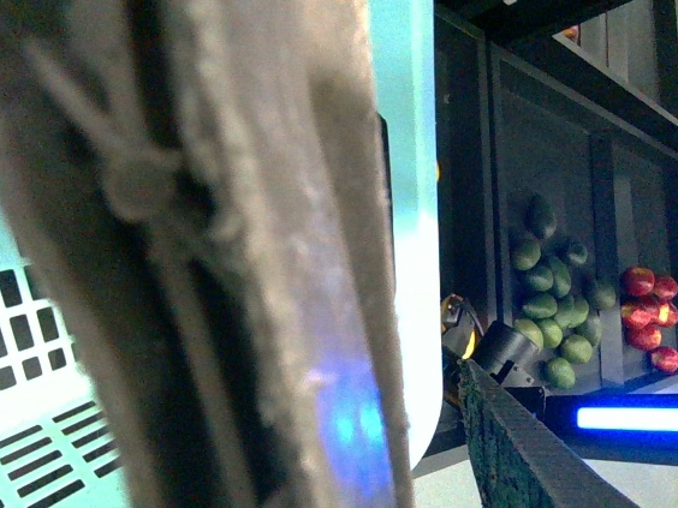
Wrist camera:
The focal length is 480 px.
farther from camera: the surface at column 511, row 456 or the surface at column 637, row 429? The surface at column 637, row 429.
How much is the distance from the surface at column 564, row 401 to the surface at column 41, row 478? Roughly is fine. 409 mm.
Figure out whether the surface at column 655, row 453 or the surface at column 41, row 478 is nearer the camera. The surface at column 41, row 478.
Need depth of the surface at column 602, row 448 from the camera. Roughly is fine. 392 mm.
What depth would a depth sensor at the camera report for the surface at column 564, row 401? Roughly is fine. 432 mm.
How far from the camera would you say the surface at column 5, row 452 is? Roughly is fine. 259 mm.
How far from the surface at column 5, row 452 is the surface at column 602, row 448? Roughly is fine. 430 mm.
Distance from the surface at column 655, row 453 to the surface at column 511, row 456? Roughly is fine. 387 mm.
